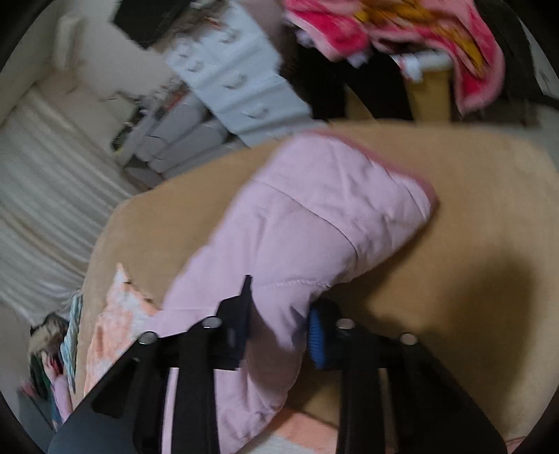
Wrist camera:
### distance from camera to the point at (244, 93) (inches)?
Somewhere near 33.1 in.

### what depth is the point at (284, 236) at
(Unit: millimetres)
Somewhere near 120 mm.

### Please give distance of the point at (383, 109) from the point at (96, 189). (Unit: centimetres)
Straight line: 271.2 cm.

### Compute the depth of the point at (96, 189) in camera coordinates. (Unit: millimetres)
The camera is 1778 mm from the point at (96, 189).

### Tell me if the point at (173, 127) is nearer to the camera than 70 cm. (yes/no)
no

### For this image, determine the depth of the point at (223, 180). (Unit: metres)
Depth: 0.279 m.

